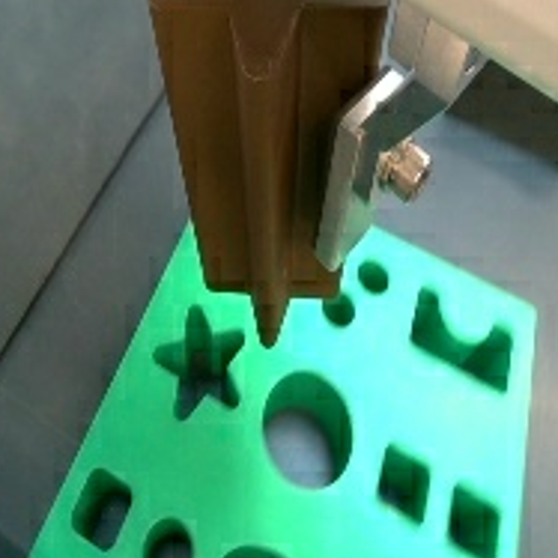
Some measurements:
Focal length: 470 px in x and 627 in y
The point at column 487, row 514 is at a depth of 278 millimetres.
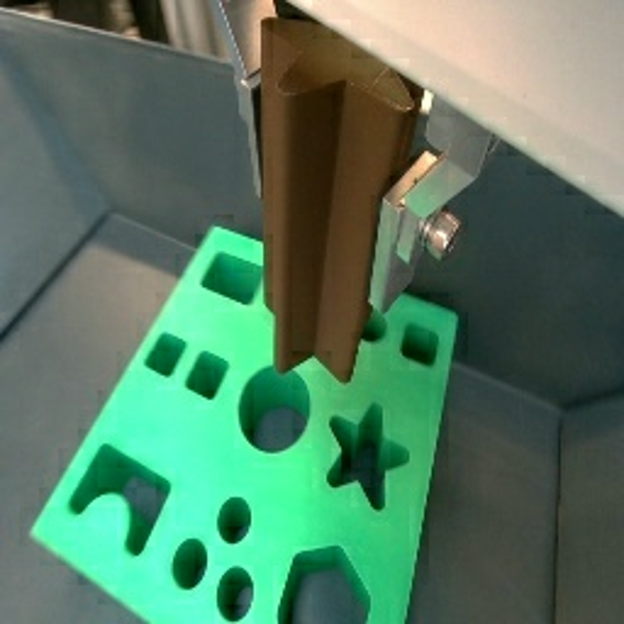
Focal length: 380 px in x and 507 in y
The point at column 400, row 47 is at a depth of 73 millimetres.
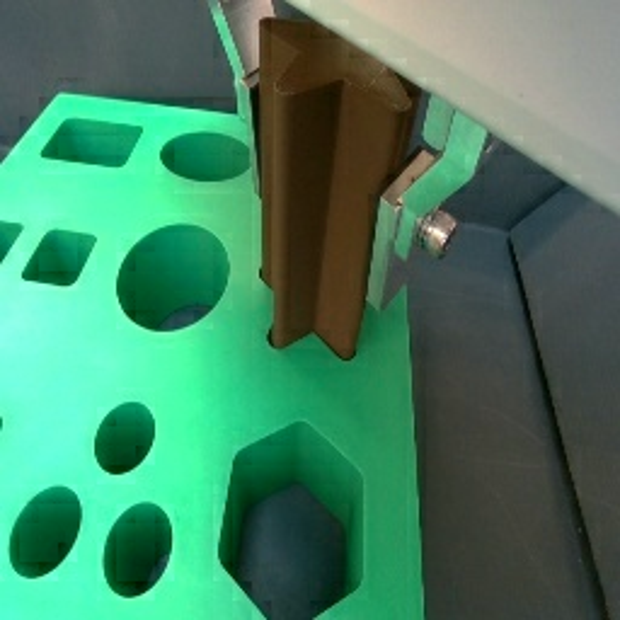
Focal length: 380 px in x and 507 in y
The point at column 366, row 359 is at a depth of 167 millimetres.
